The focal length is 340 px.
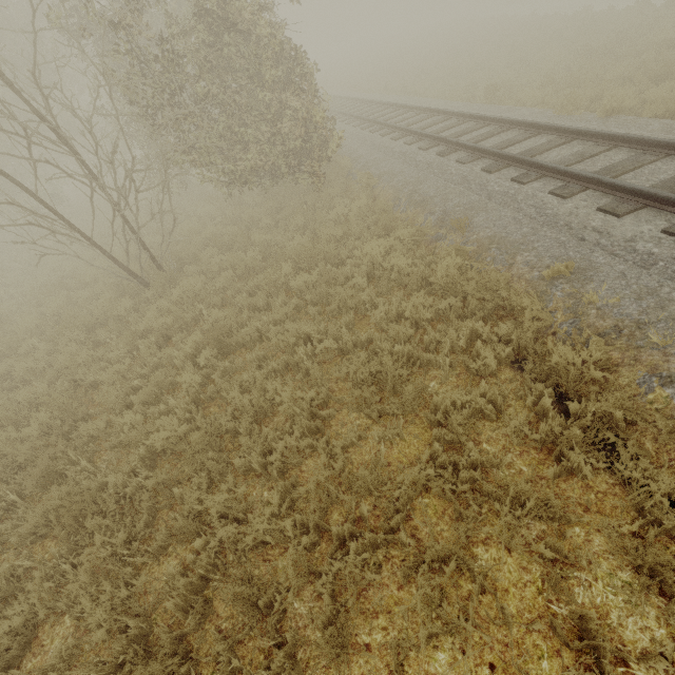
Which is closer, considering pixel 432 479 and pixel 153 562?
pixel 432 479

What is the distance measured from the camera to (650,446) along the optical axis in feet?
10.9

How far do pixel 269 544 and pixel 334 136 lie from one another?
9783 millimetres

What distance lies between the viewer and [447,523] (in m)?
3.36

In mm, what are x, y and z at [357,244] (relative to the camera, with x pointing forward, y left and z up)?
(7391, -427, 2044)

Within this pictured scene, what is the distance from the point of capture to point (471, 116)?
10.1 m

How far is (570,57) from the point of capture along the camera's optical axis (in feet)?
45.3

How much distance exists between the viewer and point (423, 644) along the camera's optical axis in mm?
2570

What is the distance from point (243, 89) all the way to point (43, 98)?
4.91 meters

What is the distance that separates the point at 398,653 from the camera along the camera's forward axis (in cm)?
278

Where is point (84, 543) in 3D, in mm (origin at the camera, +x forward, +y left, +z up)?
(4039, 3023, -2468)

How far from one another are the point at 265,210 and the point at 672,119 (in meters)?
10.2

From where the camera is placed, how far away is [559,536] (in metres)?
3.05

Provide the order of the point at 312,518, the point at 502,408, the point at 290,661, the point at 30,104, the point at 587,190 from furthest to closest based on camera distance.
the point at 30,104
the point at 587,190
the point at 502,408
the point at 312,518
the point at 290,661

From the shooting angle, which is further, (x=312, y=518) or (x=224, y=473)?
(x=224, y=473)

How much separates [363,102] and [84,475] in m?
19.2

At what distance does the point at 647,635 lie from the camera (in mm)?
2488

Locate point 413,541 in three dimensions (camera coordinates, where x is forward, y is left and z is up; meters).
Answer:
(3.16, -0.72, -1.91)

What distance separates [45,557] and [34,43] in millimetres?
8122

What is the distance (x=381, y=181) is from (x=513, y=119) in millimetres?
3593

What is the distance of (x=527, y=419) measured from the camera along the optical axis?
3723 mm

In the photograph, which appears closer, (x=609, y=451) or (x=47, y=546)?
(x=609, y=451)

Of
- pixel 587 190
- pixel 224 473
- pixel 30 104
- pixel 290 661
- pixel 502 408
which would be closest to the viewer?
pixel 290 661
